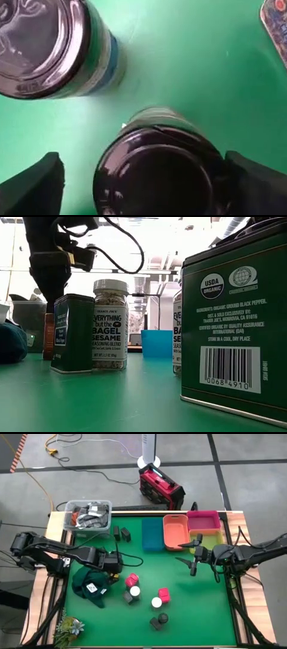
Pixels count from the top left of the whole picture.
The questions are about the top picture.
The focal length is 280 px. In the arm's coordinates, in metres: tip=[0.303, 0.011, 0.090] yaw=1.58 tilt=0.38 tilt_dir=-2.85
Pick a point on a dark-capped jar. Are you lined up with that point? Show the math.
Dark-capped jar: pixel (160, 189)
Going straight down, the gripper lands at: (141, 166)
Error right in the image ≈ 0.006 m
Error up in the image ≈ -0.003 m
Image right, in the arm's axes = (cos(yaw), sin(yaw)) = (cos(1.58), sin(1.58)) = (-0.009, 1.000)
Image up, in the arm's axes = (-sin(yaw), cos(yaw)) = (-1.000, -0.009)
Move = error right * image right + error up * image up = 0.006 * (-0.009, 1.000) + (-0.003) * (-1.000, -0.009) = (0.003, 0.006) m
Target = tip + move = (0.303, 0.011) + (0.003, 0.006) = (0.306, 0.017) m
Distance to move = sqrt(0.003^2 + 0.006^2) = 0.007 m
Lined up (within 0.02 m)? 0.007 < 0.02, so yes
